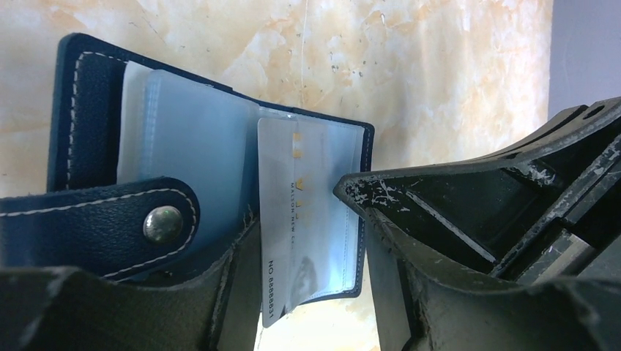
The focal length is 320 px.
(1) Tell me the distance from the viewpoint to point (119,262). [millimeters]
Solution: 74 millimeters
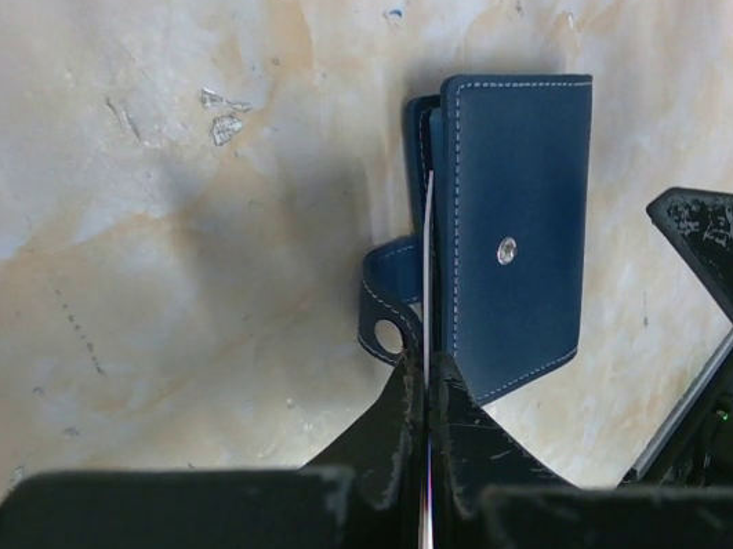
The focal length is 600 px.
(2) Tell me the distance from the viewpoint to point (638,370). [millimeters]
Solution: 306 millimeters
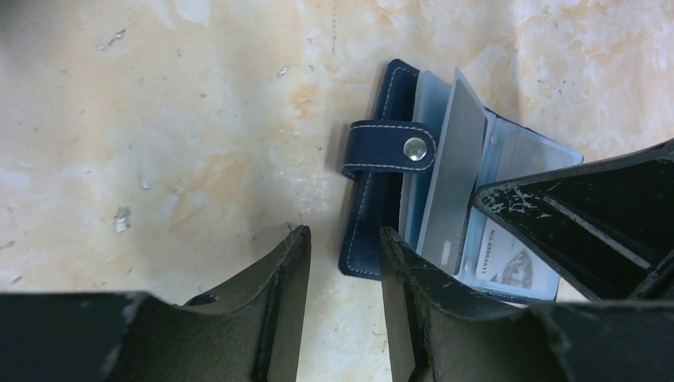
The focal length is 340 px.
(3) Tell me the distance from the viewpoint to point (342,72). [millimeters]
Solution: 159 millimeters
